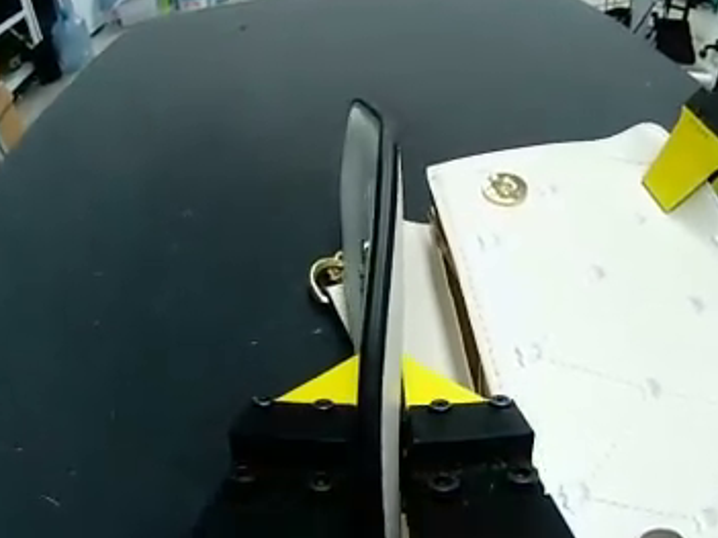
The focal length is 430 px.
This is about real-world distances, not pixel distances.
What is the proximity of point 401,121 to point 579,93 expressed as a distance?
0.162m

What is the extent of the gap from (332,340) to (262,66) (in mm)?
299

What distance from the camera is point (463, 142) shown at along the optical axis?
0.881ft

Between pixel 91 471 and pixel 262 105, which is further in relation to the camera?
pixel 262 105

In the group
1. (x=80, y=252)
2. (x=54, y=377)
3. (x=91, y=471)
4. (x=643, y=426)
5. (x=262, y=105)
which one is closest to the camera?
(x=643, y=426)

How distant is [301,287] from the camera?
0.203 m

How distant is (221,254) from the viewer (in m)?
0.220

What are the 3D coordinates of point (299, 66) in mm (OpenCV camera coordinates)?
(-56, -182, 360)

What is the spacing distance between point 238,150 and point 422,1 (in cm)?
37.2

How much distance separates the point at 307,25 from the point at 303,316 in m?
0.384

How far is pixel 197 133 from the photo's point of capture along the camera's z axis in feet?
0.981

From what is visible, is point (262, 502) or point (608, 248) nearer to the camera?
point (262, 502)

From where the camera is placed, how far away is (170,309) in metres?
0.198

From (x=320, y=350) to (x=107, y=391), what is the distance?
10.2 cm

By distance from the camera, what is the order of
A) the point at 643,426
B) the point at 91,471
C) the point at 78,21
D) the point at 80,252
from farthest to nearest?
the point at 78,21 > the point at 80,252 > the point at 91,471 > the point at 643,426

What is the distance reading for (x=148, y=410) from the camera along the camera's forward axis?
0.165m

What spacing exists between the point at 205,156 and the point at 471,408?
0.828ft

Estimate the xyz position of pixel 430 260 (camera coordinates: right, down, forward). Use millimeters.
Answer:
(31, -3, 187)

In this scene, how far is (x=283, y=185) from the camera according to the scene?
25.2 cm

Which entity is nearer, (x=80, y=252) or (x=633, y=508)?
(x=633, y=508)

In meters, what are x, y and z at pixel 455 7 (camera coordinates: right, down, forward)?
(0.119, -0.325, 0.461)

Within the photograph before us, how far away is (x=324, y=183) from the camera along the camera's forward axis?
250 millimetres

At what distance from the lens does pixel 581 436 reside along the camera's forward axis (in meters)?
0.105
